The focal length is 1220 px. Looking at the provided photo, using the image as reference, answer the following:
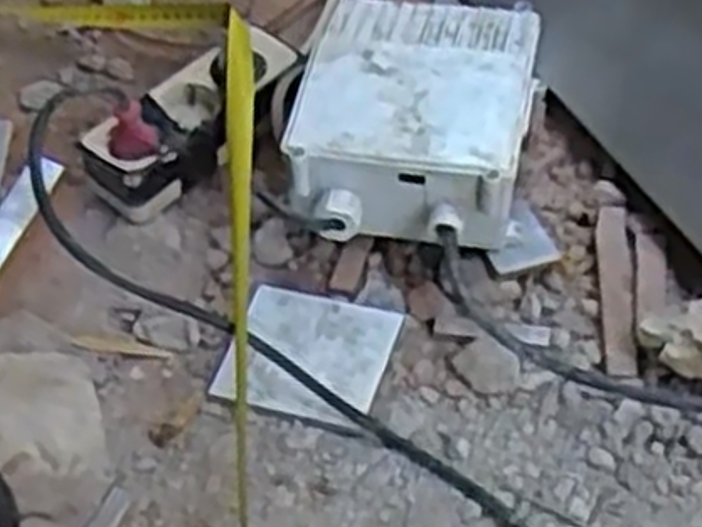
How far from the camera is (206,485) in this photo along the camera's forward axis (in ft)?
2.16

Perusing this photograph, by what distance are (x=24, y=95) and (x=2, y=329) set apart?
217mm

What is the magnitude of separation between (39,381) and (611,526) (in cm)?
32.0

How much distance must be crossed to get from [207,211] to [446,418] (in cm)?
22.8

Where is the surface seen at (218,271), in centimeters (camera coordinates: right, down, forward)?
(-8.2, 0.5, 75.4)

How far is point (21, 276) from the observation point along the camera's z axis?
2.493 ft

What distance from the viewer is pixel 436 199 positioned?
695 millimetres

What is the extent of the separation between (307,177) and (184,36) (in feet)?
0.74

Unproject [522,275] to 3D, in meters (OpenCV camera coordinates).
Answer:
(0.100, 0.007, 0.722)

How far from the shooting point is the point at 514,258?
0.73 meters

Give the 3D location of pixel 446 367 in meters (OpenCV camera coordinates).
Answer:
(0.054, 0.059, 0.693)

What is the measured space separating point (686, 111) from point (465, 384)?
0.767 ft

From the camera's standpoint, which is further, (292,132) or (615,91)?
(615,91)

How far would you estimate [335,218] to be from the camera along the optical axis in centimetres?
69.6

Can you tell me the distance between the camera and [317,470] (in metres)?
0.66

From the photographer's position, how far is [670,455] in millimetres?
650

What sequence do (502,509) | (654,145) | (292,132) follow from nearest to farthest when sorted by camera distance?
(502,509)
(292,132)
(654,145)

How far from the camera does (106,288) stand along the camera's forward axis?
29.99 inches

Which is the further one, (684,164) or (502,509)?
(684,164)

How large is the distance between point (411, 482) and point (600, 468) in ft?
0.33

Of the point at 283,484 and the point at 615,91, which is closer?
the point at 283,484

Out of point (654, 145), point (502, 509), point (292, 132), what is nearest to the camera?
point (502, 509)

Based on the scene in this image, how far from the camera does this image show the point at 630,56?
801 millimetres
